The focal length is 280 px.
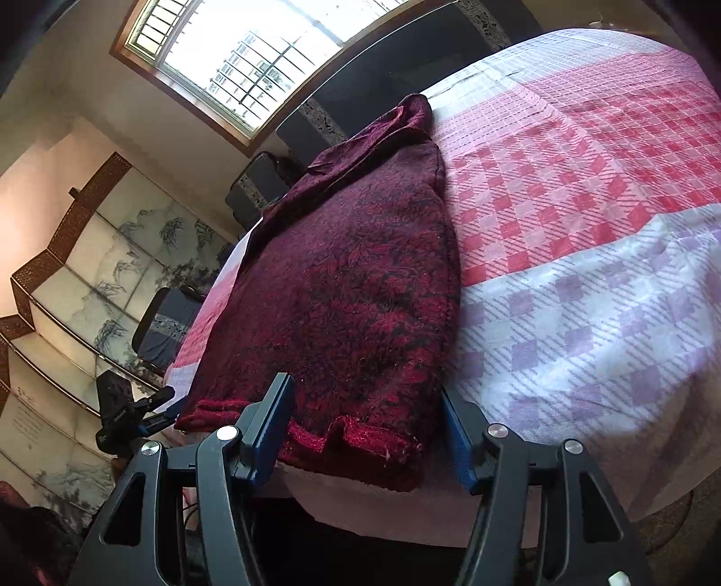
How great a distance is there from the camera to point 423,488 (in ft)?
0.32

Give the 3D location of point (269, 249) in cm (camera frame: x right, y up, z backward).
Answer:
(-14.3, 9.1, -41.9)

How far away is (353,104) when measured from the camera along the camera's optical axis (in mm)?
1124

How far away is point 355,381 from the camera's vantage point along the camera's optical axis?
12.7 cm

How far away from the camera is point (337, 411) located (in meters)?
0.12

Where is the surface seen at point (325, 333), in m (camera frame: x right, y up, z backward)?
(-0.020, -0.016, -0.167)

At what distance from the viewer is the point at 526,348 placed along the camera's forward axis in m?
0.10

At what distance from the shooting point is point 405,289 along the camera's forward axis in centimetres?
13.9

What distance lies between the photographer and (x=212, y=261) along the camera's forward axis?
2041mm

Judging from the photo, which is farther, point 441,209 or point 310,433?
point 441,209

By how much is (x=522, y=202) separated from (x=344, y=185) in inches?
9.82

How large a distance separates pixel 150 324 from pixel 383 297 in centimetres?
179.4

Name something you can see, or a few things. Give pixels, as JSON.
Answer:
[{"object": "folding screen", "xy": [90, 270]}, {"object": "big barred window", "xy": [252, 58]}]

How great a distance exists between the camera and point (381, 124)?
34.4 centimetres

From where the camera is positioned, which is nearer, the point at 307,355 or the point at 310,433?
the point at 310,433

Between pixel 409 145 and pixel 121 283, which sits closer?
pixel 409 145

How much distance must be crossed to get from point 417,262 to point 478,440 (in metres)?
0.10

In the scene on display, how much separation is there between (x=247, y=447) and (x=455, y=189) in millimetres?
212
